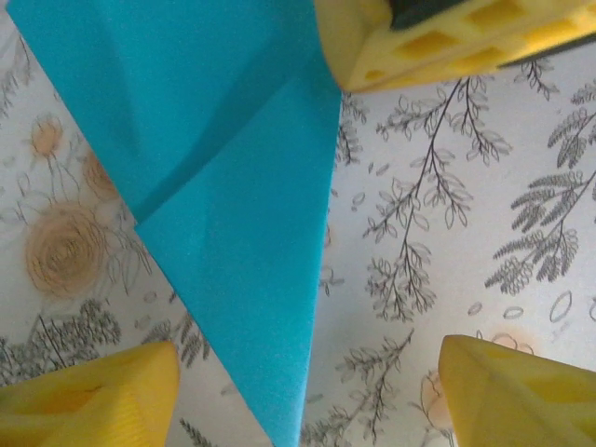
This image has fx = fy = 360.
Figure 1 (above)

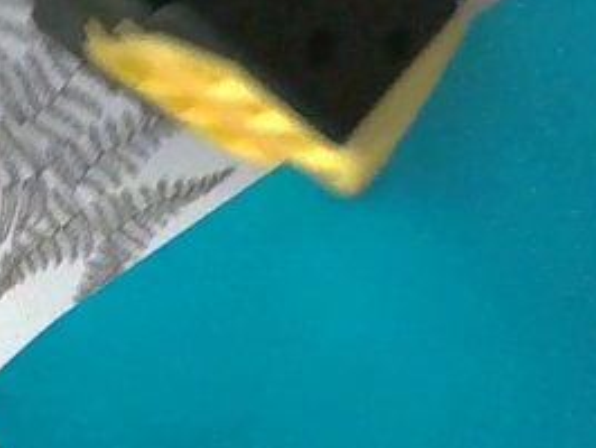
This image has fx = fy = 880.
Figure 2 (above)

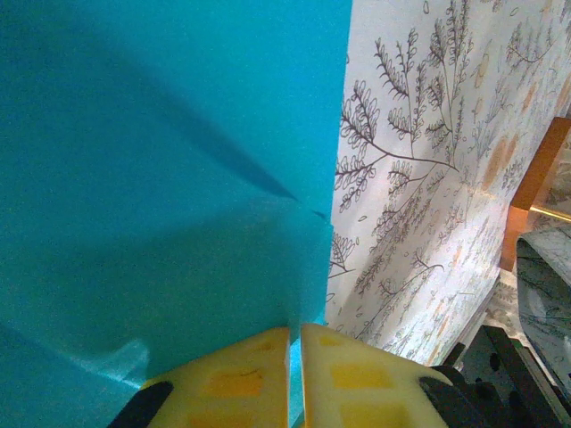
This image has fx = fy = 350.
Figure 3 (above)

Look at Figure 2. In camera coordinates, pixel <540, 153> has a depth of 20 cm.
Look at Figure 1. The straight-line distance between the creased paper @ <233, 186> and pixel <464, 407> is 10 cm.
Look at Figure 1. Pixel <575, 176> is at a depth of 12 cm.
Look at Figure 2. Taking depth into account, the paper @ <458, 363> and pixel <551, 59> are 8 cm apart.
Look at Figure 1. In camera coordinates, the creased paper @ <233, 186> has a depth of 13 cm.
